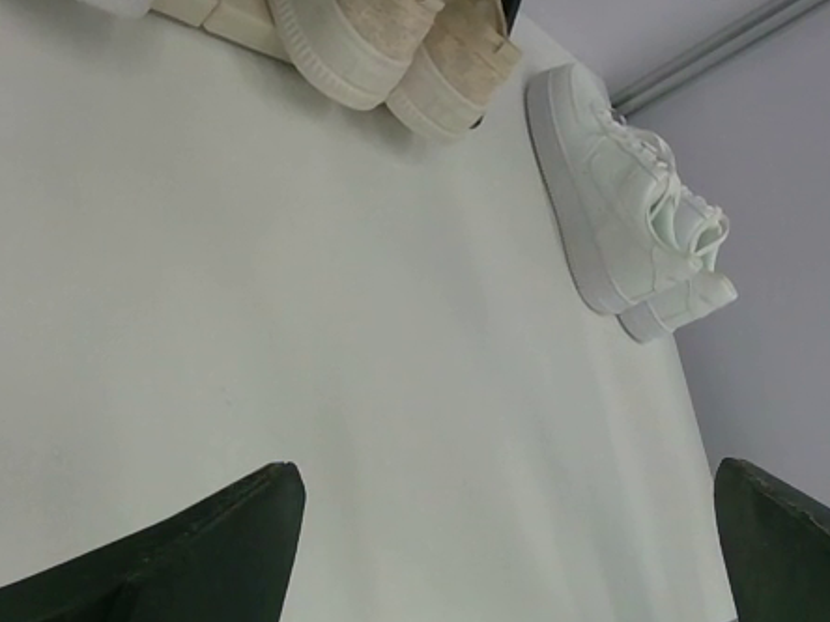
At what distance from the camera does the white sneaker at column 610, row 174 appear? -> From the viewpoint of this photo, the white sneaker at column 610, row 174 is 70.5cm away.
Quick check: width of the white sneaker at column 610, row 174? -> The white sneaker at column 610, row 174 has a width of 12.2cm.
